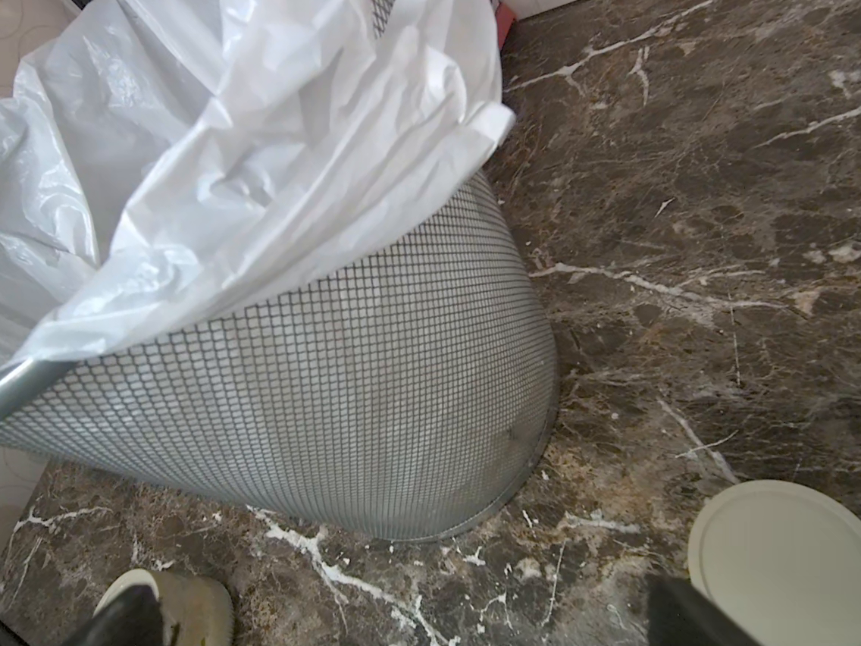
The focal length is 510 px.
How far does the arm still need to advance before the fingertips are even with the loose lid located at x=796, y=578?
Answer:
Approx. 3.9 in
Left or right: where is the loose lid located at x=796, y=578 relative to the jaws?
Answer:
Right
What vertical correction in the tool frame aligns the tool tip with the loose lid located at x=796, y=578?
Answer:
4.6 in down
